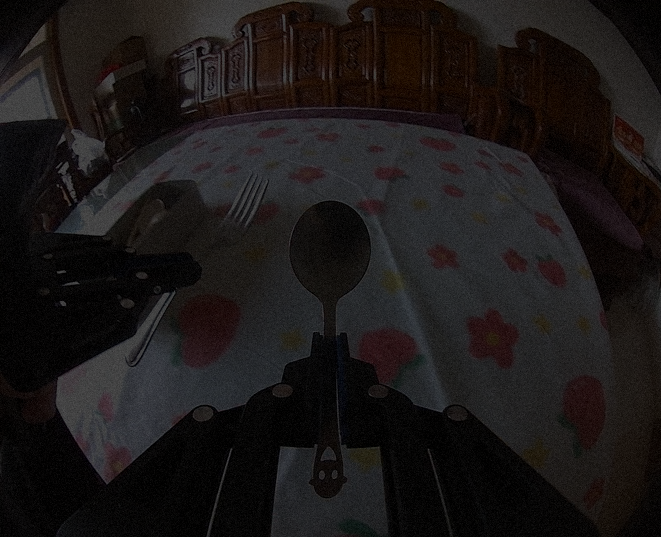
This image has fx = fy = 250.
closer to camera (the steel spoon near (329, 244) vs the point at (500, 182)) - the steel spoon near (329, 244)
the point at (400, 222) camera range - 0.283 m
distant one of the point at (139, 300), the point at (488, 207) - the point at (488, 207)
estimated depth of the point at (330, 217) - 0.129 m
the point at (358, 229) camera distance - 0.130 m
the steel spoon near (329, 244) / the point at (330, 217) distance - 0.014 m
